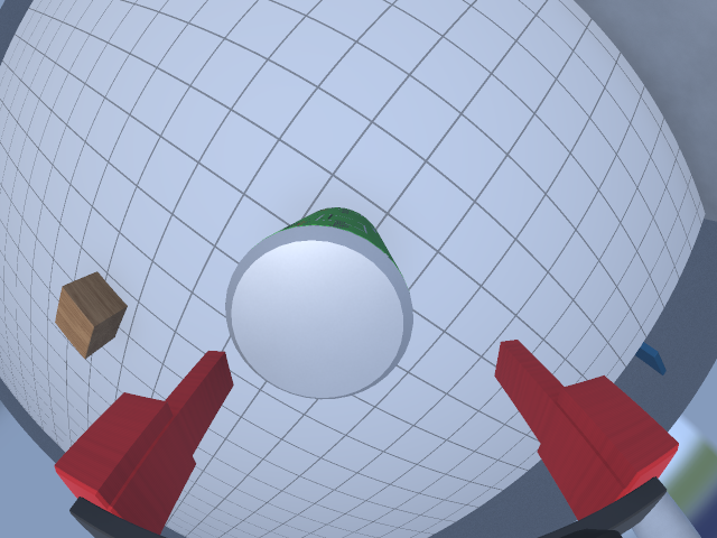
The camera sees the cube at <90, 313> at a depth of 178 millimeters.
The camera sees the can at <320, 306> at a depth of 93 millimeters.
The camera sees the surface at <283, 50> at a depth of 173 millimeters.
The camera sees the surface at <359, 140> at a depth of 193 millimeters.
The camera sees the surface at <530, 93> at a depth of 181 millimeters.
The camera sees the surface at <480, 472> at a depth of 283 millimeters.
